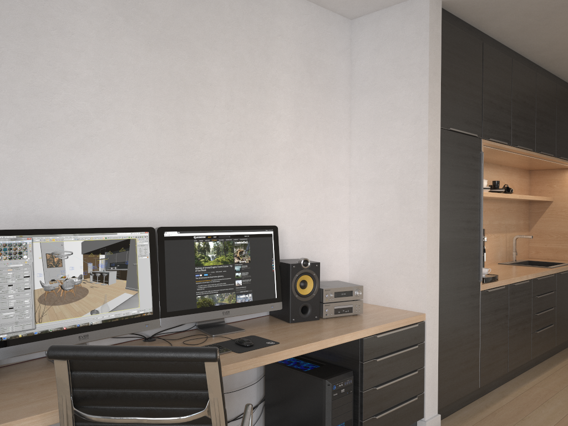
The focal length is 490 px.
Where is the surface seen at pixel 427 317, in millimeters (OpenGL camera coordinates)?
(875, -634, -3000)

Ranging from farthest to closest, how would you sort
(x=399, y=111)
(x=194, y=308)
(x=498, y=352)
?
(x=498, y=352)
(x=399, y=111)
(x=194, y=308)

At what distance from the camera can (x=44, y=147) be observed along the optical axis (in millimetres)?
2027

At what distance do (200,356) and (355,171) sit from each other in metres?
2.31

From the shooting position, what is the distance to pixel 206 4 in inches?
101

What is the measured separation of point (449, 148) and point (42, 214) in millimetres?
2400

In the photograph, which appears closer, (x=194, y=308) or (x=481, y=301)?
(x=194, y=308)

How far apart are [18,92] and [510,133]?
11.2ft

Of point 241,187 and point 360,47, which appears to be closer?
point 241,187

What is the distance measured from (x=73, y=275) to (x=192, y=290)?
58 cm

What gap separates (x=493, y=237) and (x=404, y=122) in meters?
2.54

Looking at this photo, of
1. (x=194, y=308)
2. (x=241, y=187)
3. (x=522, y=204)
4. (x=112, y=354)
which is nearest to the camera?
(x=112, y=354)

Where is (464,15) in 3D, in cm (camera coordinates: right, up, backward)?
(122, 133, -333)

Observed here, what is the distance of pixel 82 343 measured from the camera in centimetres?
197

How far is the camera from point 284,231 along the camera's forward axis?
299 cm

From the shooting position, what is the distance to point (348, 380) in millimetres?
2532

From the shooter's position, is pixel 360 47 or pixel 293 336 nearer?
pixel 293 336

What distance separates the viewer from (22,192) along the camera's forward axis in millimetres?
1971

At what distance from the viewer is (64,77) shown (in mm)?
2080

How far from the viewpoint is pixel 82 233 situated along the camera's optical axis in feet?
6.59

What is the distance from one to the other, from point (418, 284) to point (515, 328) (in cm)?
147

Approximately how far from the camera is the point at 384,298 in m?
3.21

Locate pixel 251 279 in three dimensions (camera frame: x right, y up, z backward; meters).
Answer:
(-0.17, -0.35, -2.59)
